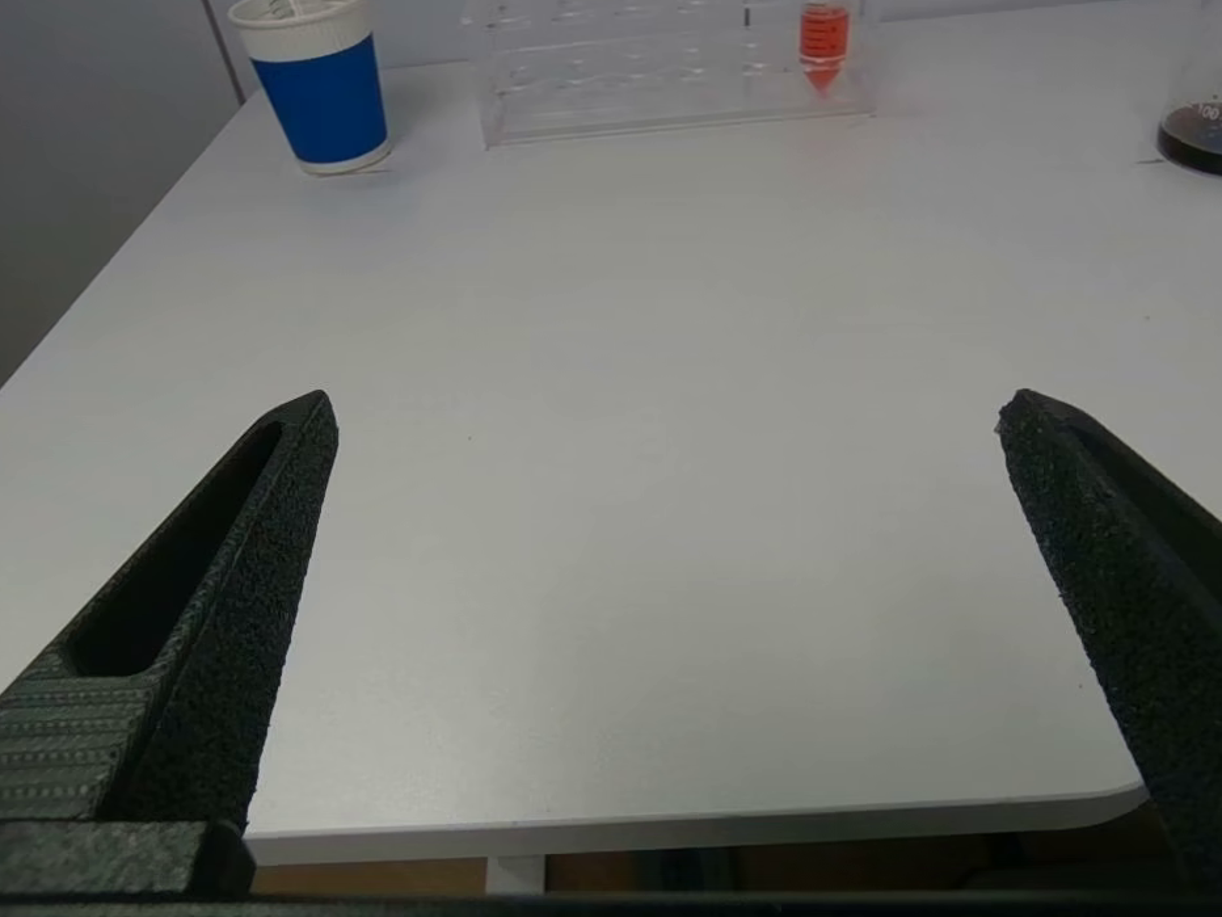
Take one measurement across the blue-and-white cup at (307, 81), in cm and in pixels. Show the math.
Physical size ≈ 6.4 cm
Edges: (265, 89), (376, 69)
Size in pixels = sqrt((376 - 265)^2 + (89 - 69)^2) = 113 px
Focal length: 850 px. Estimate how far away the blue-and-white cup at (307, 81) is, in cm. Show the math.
Depth = focal length * physical size / size in pixels = 850 * 6.4 / 113 = 48.1 cm
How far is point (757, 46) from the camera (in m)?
0.53
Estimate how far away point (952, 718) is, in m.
0.22
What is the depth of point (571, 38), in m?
0.53
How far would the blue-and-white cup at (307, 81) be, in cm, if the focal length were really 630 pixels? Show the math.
Depth = focal length * physical size / size in pixels = 630 * 6.4 / 113 = 35.7 cm
